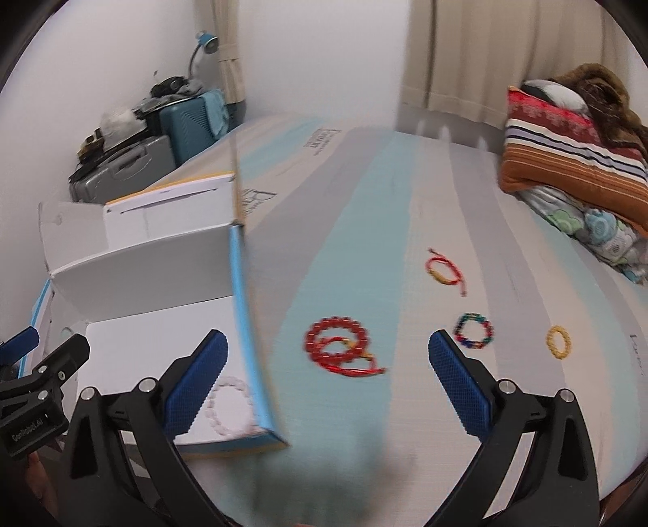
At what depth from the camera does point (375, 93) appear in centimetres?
96.4

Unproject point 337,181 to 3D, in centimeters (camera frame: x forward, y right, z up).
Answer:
(67.4, 2.1, 23.3)

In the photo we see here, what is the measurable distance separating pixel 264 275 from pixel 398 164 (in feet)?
2.089

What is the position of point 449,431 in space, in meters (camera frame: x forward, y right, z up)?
(0.211, 0.135, -0.190)

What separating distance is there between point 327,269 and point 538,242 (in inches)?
23.62

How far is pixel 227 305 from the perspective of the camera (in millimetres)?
336

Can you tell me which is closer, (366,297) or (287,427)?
(287,427)

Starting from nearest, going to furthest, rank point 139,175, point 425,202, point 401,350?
point 401,350, point 425,202, point 139,175

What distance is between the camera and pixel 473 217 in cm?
57.0

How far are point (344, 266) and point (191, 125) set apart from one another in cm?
100.7

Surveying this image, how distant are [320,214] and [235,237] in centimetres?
29.5

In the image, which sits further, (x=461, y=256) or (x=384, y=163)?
(x=384, y=163)

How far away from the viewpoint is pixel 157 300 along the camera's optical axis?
305 millimetres

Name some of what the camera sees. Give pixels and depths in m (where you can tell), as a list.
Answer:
- yellow ring bracelet (558, 341)
- box (162, 267): 0.277 m
- red cord bracelet (446, 269)
- red bead bracelet (338, 345)
- multicoloured bracelet (474, 330)

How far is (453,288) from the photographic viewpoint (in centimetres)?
37.5

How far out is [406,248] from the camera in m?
0.453

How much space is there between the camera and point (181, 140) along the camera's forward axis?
844 millimetres

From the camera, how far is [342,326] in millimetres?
316
